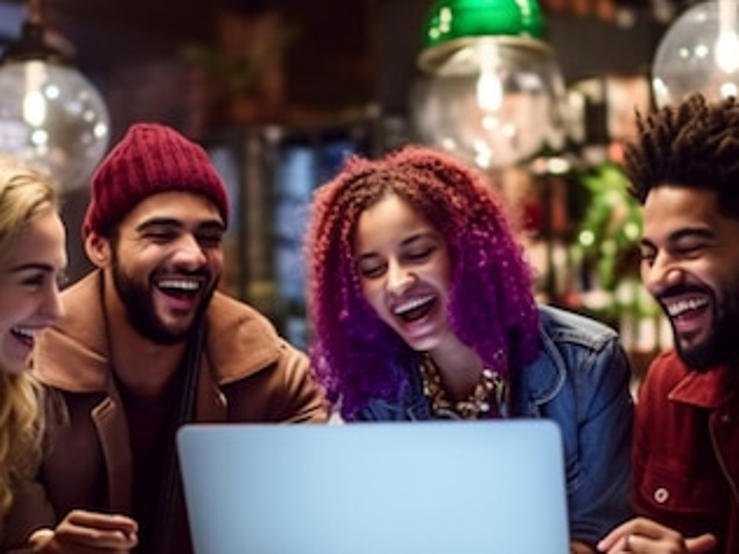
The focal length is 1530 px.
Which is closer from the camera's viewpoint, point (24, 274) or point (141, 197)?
point (24, 274)

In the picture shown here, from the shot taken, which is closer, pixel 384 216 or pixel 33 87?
pixel 384 216

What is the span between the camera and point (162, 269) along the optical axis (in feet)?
8.16

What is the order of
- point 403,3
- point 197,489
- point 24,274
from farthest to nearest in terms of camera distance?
point 403,3 → point 24,274 → point 197,489

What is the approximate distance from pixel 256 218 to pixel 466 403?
16.4ft

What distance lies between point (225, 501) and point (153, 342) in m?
1.03

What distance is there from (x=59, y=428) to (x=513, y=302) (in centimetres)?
72

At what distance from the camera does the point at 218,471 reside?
1.54m

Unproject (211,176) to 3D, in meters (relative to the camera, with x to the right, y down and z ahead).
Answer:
(-0.27, -0.17, 2.59)

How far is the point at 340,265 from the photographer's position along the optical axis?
235 centimetres

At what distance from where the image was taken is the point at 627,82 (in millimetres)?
6557

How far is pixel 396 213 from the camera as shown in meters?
2.28

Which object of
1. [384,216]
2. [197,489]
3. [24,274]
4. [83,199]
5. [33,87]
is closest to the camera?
[197,489]

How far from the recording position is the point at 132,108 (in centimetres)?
767

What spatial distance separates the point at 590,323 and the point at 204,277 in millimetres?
642

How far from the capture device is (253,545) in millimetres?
1520

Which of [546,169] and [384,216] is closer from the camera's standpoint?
[384,216]

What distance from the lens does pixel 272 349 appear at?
2.58m

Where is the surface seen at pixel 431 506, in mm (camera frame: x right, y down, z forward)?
(58, 215, 1428)

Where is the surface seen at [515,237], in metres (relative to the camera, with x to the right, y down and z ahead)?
(0.23, -0.06, 2.41)

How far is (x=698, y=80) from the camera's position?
3446mm

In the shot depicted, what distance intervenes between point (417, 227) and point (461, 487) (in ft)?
2.96

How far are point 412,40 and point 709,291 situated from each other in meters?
4.01
